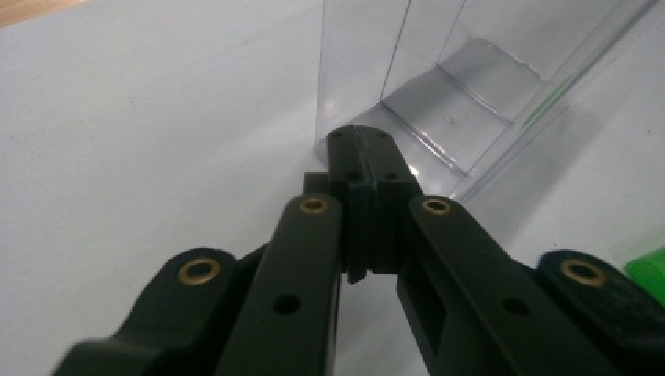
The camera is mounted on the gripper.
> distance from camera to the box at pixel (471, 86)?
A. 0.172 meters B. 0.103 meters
A
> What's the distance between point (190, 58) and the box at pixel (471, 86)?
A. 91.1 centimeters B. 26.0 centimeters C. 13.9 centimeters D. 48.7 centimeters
C
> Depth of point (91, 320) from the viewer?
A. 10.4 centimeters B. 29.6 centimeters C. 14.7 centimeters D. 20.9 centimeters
A
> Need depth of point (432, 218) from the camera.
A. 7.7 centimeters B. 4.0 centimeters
A
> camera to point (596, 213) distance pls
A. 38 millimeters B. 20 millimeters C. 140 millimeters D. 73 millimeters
C
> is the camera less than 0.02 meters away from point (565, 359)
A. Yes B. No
B
